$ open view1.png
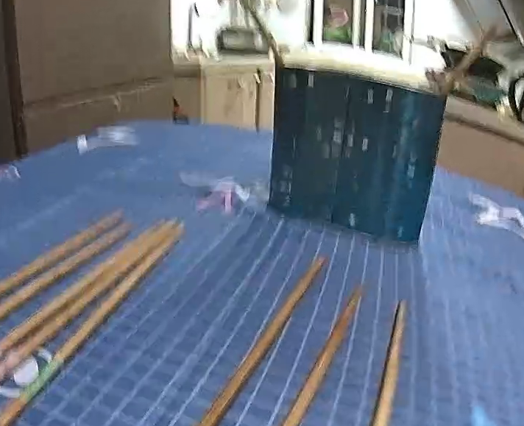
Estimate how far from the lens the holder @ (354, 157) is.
382mm
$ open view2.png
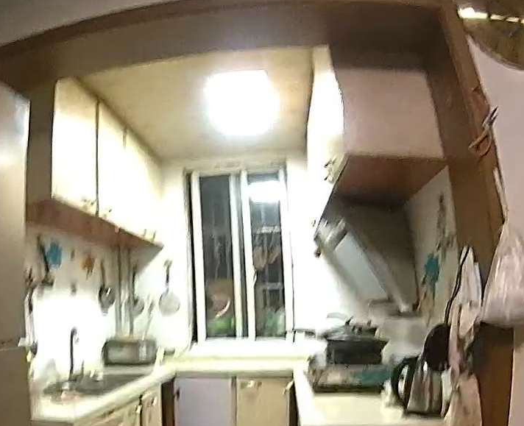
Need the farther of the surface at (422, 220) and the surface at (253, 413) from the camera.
the surface at (253, 413)
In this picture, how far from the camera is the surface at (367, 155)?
1544mm
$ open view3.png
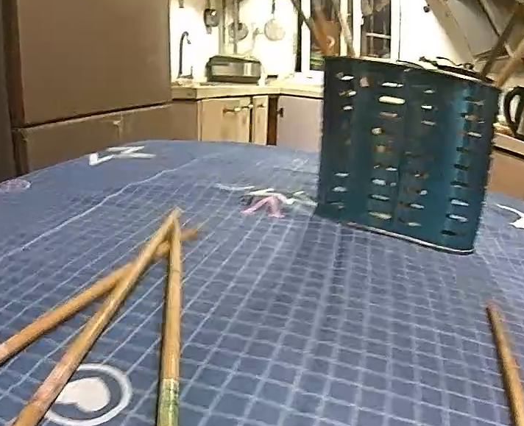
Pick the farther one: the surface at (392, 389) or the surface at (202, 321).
the surface at (202, 321)
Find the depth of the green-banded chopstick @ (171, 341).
182mm
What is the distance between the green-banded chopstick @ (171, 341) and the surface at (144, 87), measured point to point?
1059mm
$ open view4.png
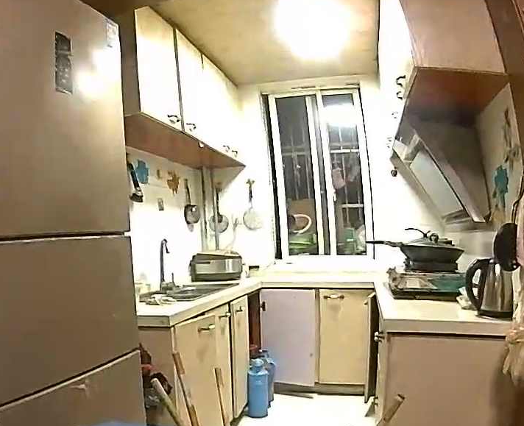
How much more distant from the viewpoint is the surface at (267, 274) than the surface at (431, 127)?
1233mm
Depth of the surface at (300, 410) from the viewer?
2706mm
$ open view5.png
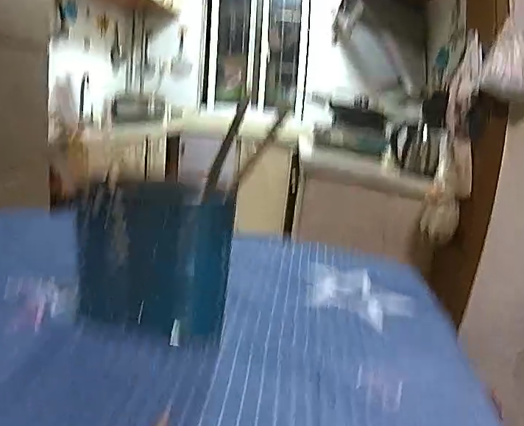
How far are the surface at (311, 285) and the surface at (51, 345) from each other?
342mm
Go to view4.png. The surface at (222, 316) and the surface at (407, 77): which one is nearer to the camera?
the surface at (407, 77)
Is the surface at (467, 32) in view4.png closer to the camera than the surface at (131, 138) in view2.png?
yes
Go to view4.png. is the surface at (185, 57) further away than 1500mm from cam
yes
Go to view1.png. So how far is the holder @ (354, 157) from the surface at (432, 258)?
110mm
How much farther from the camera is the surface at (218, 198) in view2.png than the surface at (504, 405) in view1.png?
3397mm
